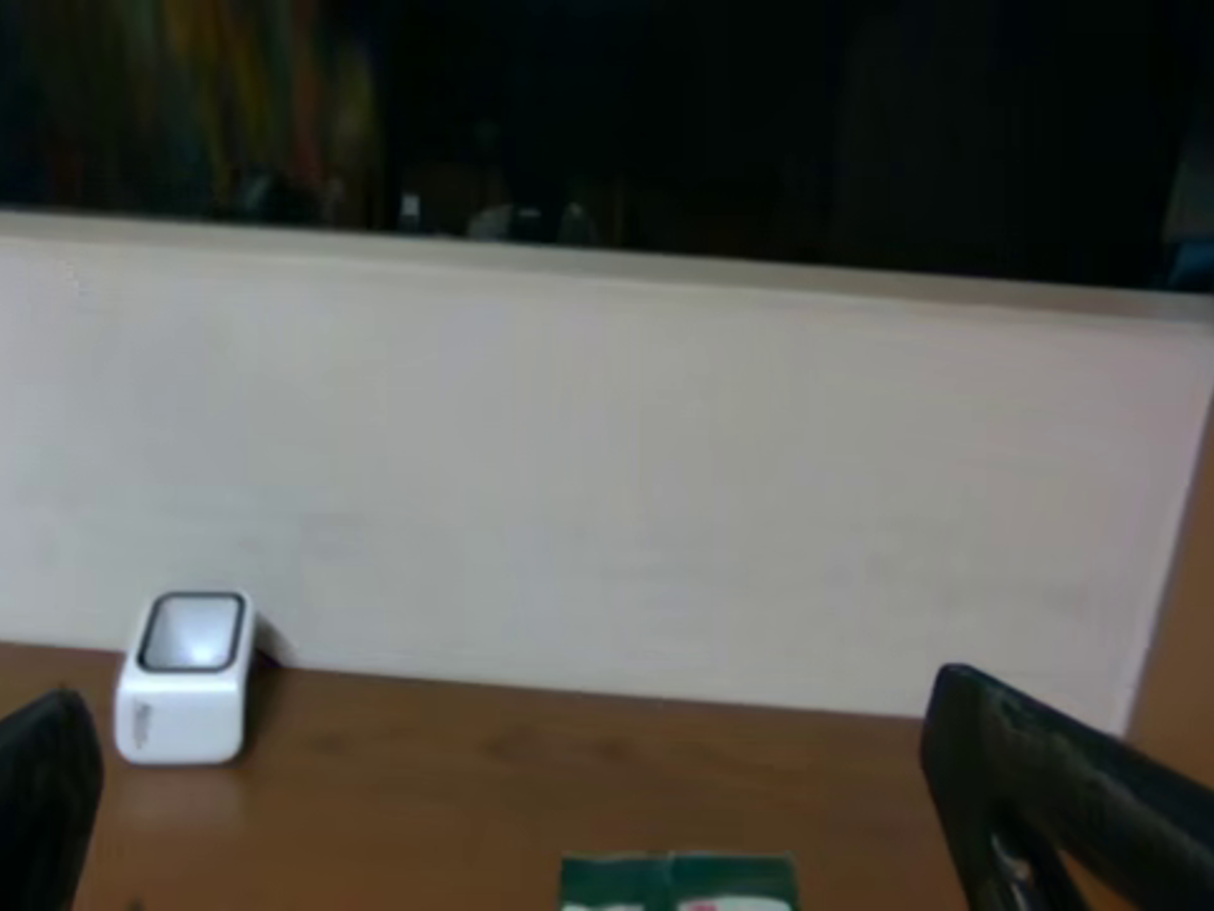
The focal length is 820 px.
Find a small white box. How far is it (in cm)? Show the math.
Location: (183, 679)
Endpoints: (184, 593), (184, 762)
Size in the image = 762 − 593 = 169 px
True size ≈ 13.0 cm
Distance from the camera = focal length × true size / size in the image = 820 × 13.0 / 169 = 63.1 cm
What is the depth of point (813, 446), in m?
0.67
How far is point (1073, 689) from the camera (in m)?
0.72
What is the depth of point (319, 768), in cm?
60.4
